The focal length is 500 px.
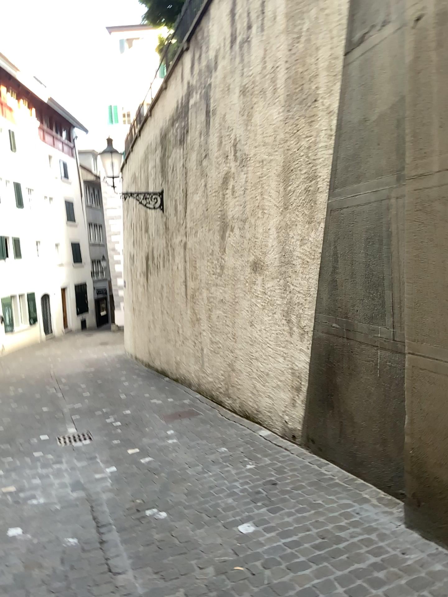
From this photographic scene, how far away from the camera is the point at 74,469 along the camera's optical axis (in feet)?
14.2

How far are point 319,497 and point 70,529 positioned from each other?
1635 mm

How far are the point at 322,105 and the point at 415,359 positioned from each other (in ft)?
6.86

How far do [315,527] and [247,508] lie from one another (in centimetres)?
52

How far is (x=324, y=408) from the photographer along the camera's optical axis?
3918mm

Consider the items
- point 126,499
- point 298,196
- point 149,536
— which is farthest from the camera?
point 298,196

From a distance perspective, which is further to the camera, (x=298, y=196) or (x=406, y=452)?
(x=298, y=196)

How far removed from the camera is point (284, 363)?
4523 mm

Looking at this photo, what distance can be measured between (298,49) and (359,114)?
1.35 metres

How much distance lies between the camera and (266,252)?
191 inches

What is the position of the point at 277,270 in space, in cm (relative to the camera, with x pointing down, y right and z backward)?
(-20, 51, -461)

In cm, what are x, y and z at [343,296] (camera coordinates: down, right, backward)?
(3, 84, -345)

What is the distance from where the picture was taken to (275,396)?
4.79 m

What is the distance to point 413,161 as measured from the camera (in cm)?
249

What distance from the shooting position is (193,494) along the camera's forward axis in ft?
11.7

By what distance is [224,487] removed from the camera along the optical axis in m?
3.61

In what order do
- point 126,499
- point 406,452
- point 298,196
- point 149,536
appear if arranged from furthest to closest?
point 298,196 > point 126,499 > point 149,536 > point 406,452

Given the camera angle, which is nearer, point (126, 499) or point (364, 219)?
point (364, 219)

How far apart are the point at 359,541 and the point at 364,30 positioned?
292cm

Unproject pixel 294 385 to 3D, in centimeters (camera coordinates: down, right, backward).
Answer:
(81, 62, -435)

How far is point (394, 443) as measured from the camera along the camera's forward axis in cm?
303

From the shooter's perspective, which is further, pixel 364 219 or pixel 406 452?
pixel 364 219

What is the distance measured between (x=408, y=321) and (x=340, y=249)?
0.92 m
